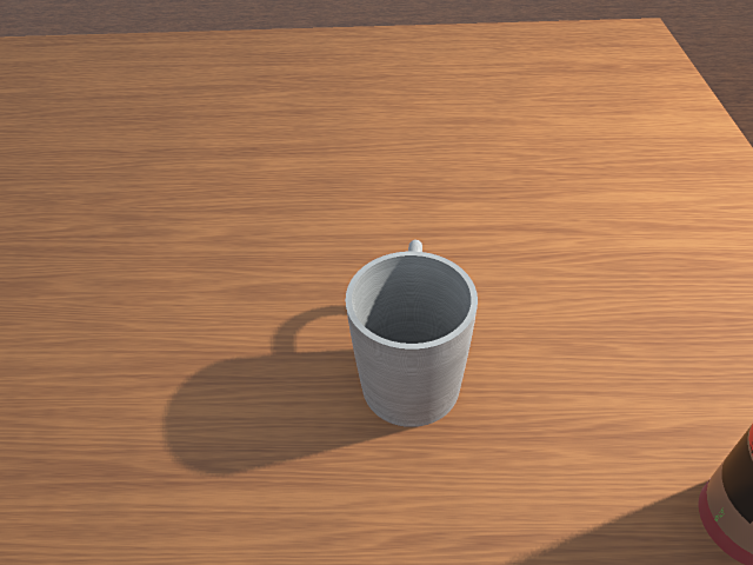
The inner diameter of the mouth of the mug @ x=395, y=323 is 74 mm.
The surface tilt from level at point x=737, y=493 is 90°.
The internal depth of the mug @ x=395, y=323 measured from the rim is 87 mm.
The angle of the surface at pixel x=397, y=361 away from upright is 2°.
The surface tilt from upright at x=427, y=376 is 3°.
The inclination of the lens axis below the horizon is 46°.
